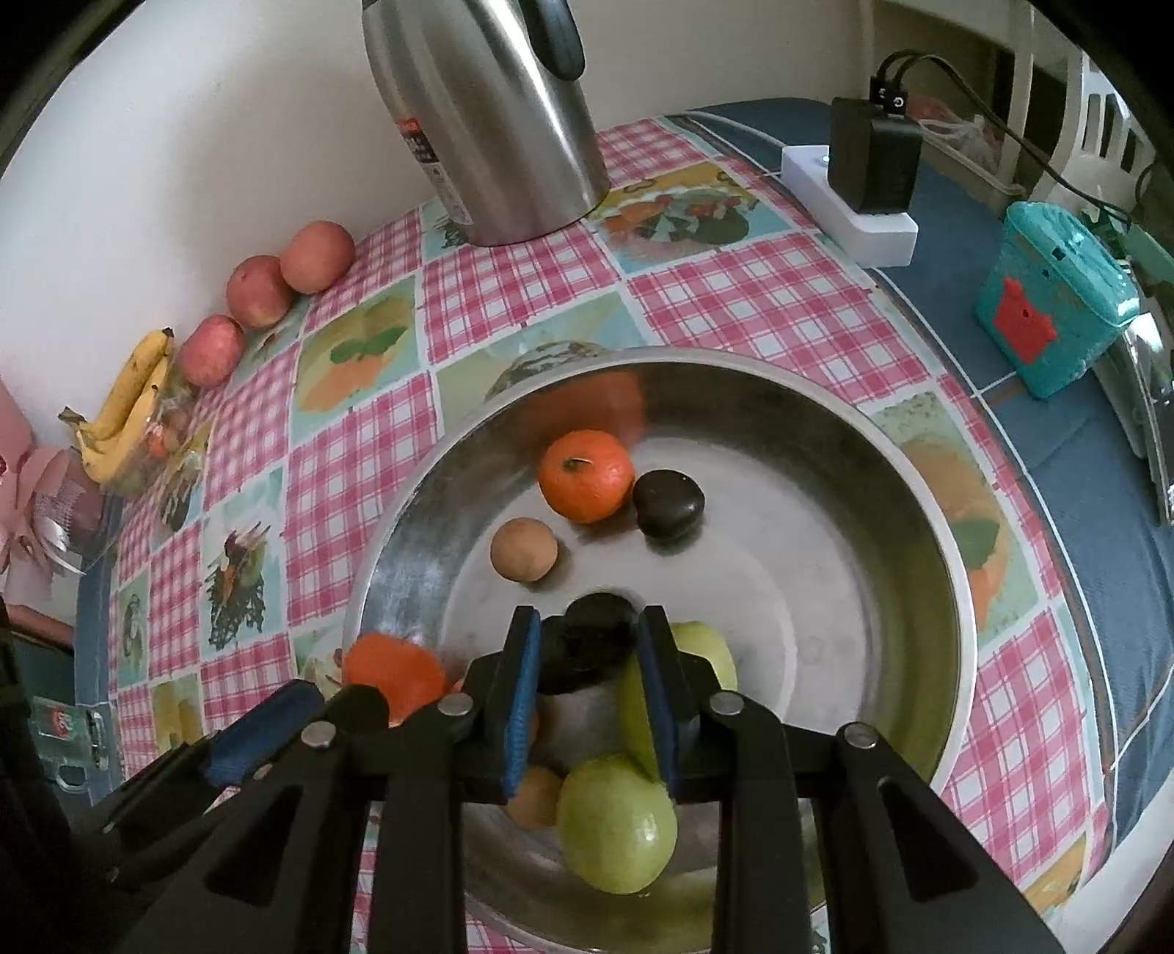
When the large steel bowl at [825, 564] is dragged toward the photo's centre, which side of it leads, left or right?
left

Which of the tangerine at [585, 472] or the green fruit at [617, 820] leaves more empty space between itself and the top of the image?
the green fruit

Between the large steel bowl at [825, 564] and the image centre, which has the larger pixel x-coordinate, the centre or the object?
the object

